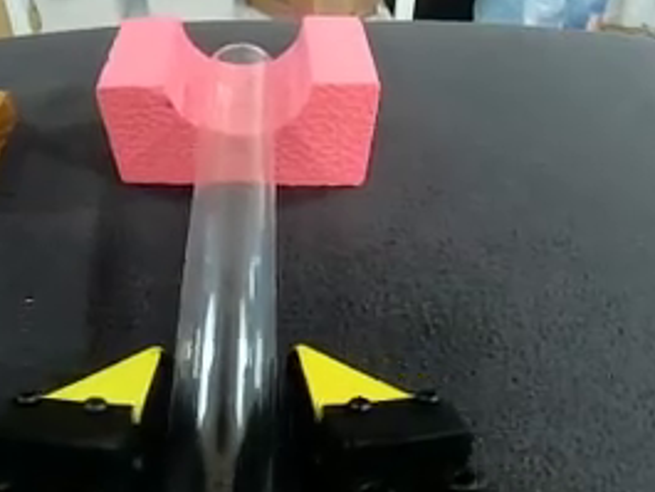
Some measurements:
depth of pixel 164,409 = 9.4 cm
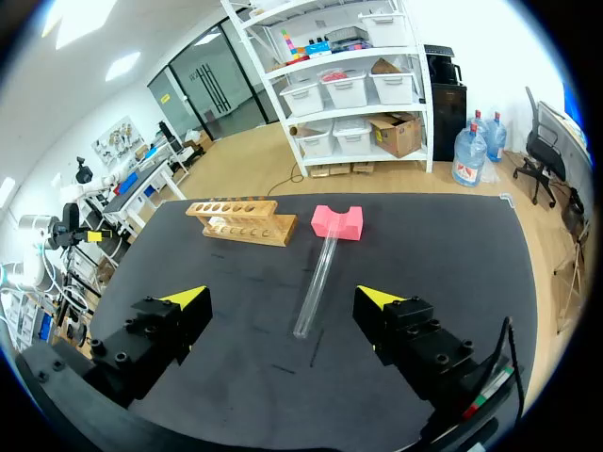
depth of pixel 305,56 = 104.9 cm
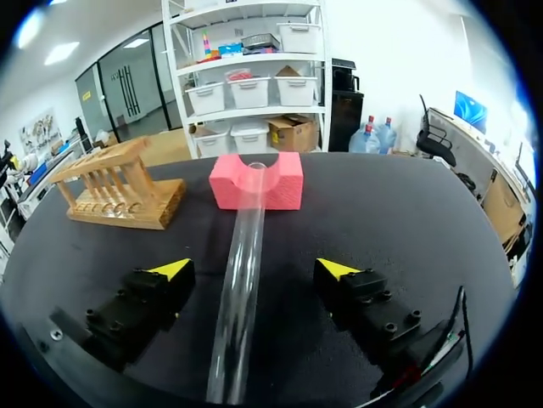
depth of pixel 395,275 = 10.1 cm
